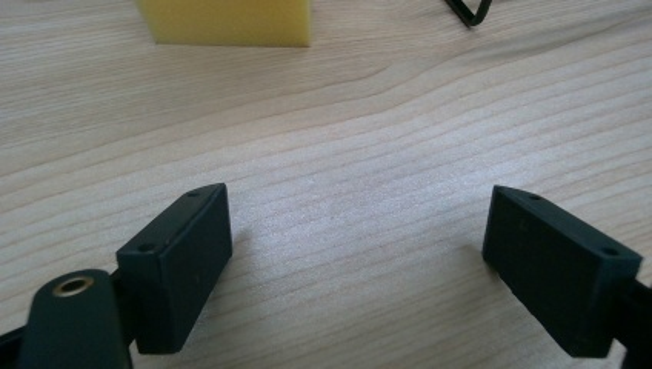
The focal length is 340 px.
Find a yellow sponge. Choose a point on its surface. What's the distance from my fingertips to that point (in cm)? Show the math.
Where the fingertips would meet: at (354, 206), depth ≈ 11.4 cm
Yellow sponge: at (226, 22), depth ≈ 13.6 cm
Forward = object depth − fingertip depth = 13.6 − 11.4 = 2.2 cm
Right of the fingertips ≈ -5.0 cm
Down from the fingertips ≈ -7.4 cm
Total distance = √(forward² + right² + down²) = √(2.2² + (-5.0)² + (-7.4)²) = 9.2 cm
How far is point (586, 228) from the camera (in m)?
0.068
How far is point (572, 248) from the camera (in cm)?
6.4
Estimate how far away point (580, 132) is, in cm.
12.6
